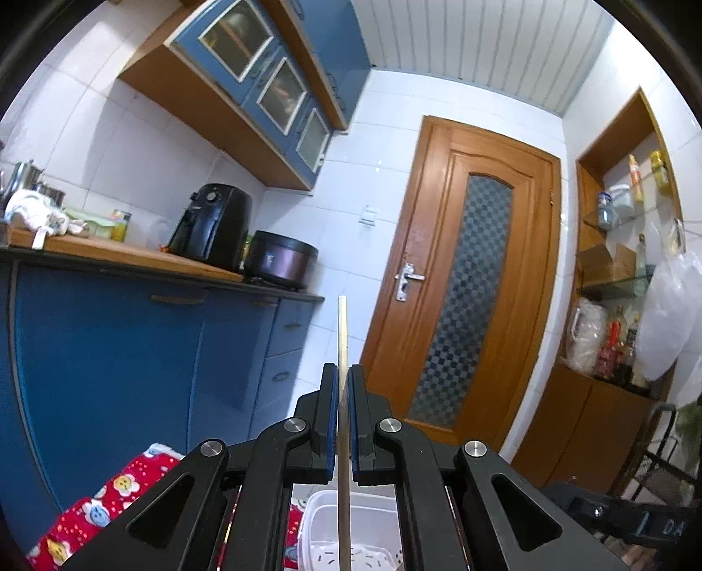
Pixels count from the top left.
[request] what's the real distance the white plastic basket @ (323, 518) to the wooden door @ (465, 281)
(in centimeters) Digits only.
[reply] 118.9
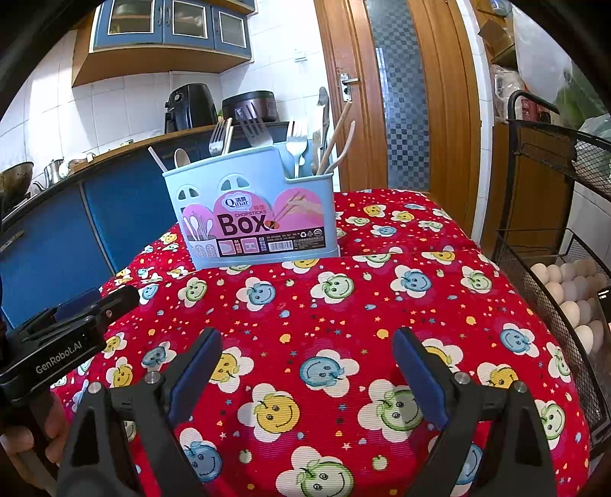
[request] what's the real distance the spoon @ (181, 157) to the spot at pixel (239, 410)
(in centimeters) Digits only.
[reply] 28.7
